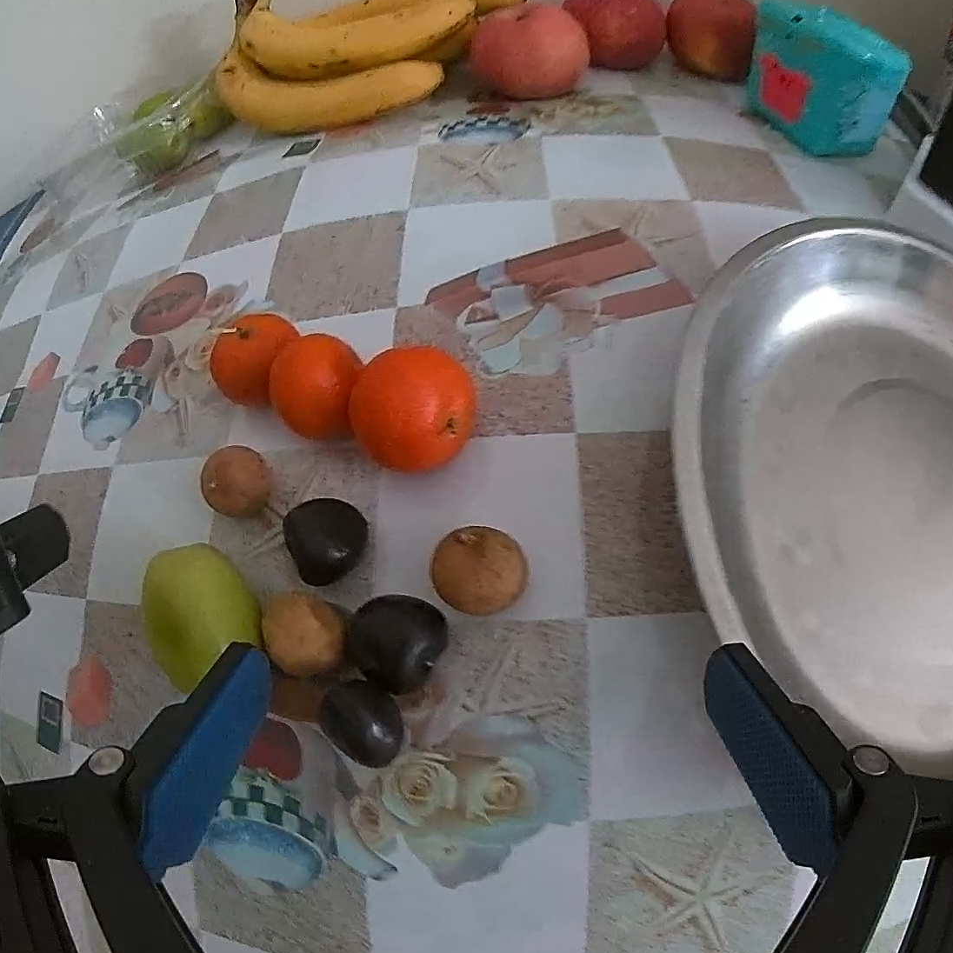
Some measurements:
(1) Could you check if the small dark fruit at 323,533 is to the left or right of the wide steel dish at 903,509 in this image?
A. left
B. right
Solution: A.
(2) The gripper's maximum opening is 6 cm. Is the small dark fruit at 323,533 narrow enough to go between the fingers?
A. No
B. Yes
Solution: B.
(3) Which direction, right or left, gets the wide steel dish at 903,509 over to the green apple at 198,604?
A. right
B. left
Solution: B.
